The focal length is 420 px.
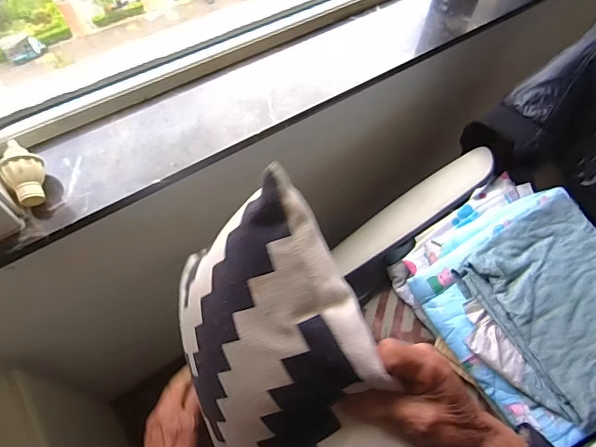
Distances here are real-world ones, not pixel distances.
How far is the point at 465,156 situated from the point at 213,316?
31.63 inches

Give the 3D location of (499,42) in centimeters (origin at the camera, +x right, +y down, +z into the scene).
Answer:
(49.1, -43.9, 102.3)

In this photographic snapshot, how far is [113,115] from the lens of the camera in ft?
2.48

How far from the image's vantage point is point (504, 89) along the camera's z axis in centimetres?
107.0

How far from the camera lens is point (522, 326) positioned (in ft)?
2.42

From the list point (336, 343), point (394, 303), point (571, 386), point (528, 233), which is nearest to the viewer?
point (336, 343)

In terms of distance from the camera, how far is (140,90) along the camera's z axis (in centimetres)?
78.2

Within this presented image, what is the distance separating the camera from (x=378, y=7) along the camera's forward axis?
3.015ft

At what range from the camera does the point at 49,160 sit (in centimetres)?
69.6

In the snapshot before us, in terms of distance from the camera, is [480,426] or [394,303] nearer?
[480,426]

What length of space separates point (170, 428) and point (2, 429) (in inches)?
21.75

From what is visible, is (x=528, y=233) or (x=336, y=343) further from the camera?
(x=528, y=233)

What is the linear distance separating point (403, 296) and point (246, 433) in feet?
2.07

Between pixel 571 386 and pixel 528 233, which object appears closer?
pixel 571 386

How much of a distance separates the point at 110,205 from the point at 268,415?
466 mm

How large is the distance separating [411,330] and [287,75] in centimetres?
58.4

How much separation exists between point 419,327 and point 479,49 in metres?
0.69

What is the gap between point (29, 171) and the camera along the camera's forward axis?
63.4 centimetres

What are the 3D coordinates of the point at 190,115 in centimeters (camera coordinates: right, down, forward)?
(-18.7, -18.8, 75.1)

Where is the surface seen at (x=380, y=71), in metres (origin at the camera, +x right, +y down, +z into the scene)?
(0.161, -0.293, 0.821)

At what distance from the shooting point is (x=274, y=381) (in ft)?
1.04

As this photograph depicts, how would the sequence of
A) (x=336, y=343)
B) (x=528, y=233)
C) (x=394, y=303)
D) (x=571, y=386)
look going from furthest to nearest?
(x=394, y=303) → (x=528, y=233) → (x=571, y=386) → (x=336, y=343)

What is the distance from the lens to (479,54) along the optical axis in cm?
103.6
